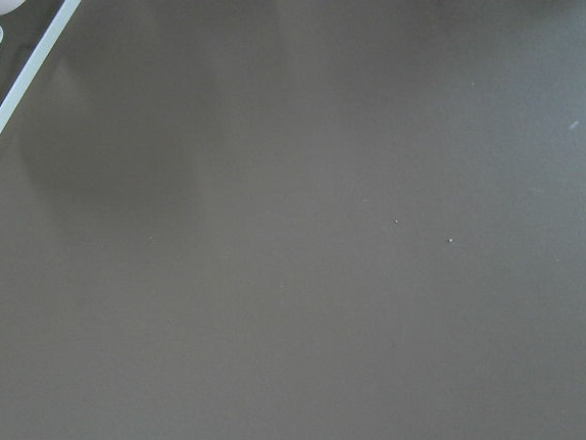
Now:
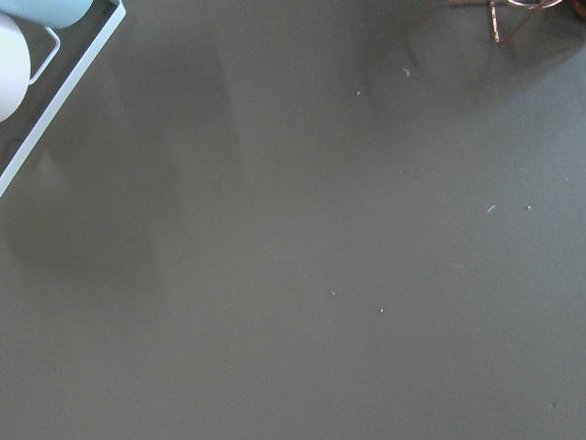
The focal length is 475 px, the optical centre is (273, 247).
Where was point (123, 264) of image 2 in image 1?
[156, 190]
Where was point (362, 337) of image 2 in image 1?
[428, 270]
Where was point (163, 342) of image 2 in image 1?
[205, 277]
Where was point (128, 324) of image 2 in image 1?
[164, 257]
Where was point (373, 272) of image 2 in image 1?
[440, 197]
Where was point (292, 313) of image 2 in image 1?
[349, 245]
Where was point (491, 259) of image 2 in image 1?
[573, 182]
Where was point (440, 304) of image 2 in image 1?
[515, 233]
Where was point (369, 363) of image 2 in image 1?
[435, 299]
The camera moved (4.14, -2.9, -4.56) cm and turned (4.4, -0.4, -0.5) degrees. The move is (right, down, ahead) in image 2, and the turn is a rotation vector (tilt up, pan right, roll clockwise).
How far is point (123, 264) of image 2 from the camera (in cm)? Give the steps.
Match in image 1: (156, 190)
Lens distortion: small
With the camera's turn undone = (156, 190) rotated by (-4.4, 0.4, 0.5) degrees = (161, 226)
Disparity in x = 161 - 123 = 38 px
Pixels from centre = 161 - 273 = -112 px
Depth = (focal length × move right - pixels from centre × move ahead) / disparity = (475 × 4.14 - (-112) × (-4.56)) / 38 = (1966.5 - 510.72) / 38 = 1455.78 / 38 = 38.3 cm
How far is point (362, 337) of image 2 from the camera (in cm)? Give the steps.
Match in image 1: (428, 270)
Lens distortion: small
With the camera's turn undone = (428, 270) rotated by (-4.4, 0.4, 0.5) degrees = (432, 308)
Disparity in x = 432 - 362 = 70 px
Pixels from centre = 432 - 273 = 159 px
Depth = (focal length × move right - pixels from centre × move ahead) / disparity = (475 × 4.14 - 159 × (-4.56)) / 70 = (1966.5 - (-725.04)) / 70 = 2691.54 / 70 = 38.5 cm
